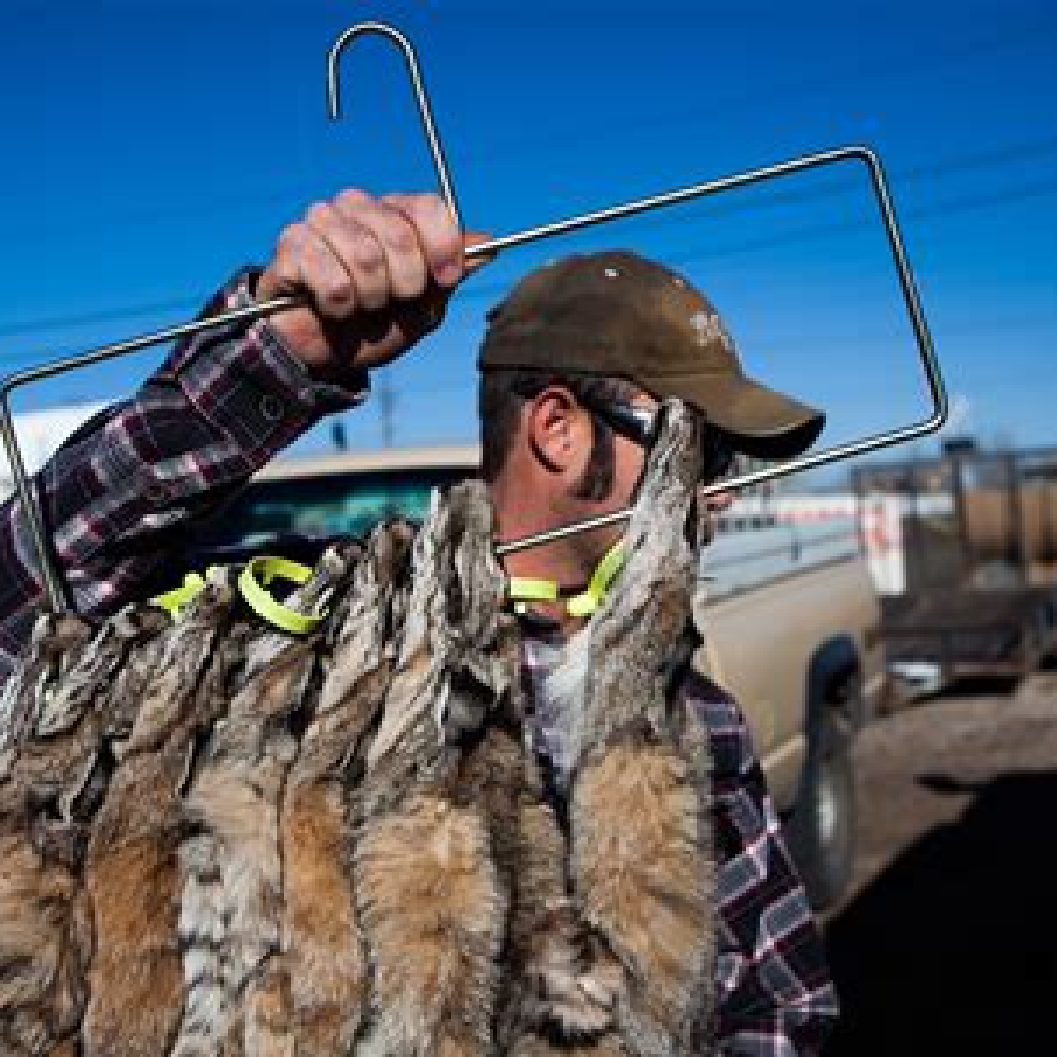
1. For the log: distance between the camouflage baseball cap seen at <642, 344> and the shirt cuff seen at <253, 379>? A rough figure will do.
0.30 m
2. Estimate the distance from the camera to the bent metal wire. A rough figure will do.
1.12 m
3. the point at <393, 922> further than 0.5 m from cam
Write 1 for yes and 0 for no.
1
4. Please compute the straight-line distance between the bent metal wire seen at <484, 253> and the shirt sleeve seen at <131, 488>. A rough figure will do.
0.28 m
